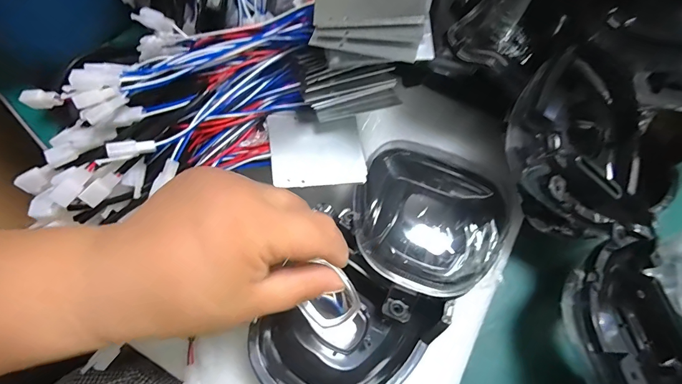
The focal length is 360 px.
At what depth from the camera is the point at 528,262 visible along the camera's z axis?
1.122ft

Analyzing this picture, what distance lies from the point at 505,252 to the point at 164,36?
35.6 cm

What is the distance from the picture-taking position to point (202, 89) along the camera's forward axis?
0.270 metres

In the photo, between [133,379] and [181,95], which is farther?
[133,379]

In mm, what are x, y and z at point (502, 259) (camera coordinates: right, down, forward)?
(145, 61, 328)

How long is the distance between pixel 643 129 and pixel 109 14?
52.7 cm

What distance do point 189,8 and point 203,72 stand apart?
0.081m

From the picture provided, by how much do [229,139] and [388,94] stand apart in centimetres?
13.2

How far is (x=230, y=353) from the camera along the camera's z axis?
11.32 inches

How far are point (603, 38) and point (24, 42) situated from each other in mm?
502

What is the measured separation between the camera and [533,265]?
34.0 cm

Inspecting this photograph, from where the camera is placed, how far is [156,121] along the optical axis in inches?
10.52

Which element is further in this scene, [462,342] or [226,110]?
[462,342]

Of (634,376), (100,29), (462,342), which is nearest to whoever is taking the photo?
(634,376)

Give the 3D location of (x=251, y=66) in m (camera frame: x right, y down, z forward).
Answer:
(-0.067, -0.094, 0.274)

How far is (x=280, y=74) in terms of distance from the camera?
0.279 metres

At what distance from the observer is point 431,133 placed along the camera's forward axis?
37.1 centimetres

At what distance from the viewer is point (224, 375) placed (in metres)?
0.284

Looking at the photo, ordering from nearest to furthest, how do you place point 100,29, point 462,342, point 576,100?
point 576,100
point 462,342
point 100,29

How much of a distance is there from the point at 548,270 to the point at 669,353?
0.103 meters

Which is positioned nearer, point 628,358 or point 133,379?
point 628,358

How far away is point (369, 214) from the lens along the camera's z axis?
0.880 ft

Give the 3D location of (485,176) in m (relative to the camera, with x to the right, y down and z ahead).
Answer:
(0.122, -0.013, 0.309)
